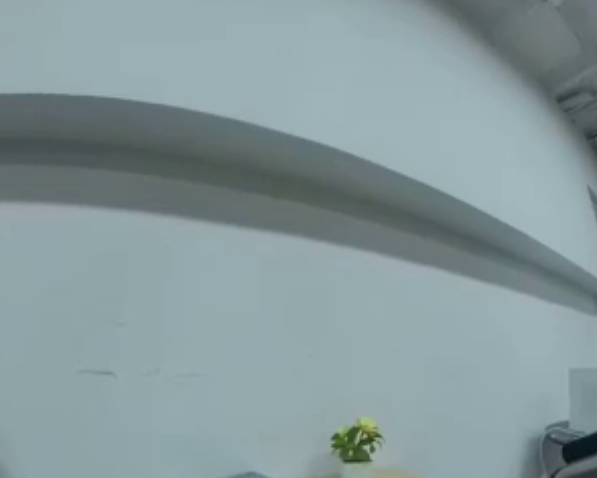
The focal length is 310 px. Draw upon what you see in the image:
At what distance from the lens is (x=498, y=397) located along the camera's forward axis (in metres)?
0.879

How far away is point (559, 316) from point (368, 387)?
132.9 cm

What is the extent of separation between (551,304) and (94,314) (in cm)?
184.8

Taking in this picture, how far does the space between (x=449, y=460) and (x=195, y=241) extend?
96.2cm

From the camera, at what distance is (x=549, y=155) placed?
1493mm

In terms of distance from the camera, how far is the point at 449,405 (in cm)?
77.9

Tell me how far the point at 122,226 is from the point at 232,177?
28.2 centimetres

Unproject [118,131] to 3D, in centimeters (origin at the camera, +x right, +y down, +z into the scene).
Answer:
(-39.1, -25.3, 65.6)

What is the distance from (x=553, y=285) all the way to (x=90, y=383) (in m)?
1.954

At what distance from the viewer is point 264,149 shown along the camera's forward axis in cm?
73.4

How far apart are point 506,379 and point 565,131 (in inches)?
84.36

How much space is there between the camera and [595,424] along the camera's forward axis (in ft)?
2.197

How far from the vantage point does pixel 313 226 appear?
32.29 inches

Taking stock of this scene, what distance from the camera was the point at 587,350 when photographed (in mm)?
1340

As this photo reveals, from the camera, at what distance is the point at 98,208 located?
0.635 meters

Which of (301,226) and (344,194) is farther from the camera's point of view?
(344,194)

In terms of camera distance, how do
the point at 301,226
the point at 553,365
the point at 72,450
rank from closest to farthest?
1. the point at 72,450
2. the point at 301,226
3. the point at 553,365

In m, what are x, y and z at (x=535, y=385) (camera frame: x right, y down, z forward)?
(1.035, 0.573, 0.996)

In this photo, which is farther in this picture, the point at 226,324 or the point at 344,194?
the point at 344,194

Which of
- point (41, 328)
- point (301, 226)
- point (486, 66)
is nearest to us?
point (41, 328)

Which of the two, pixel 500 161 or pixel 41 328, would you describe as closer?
pixel 41 328

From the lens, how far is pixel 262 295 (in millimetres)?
694

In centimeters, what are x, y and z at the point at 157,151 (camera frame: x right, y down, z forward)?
(-32.9, -21.6, 72.4)
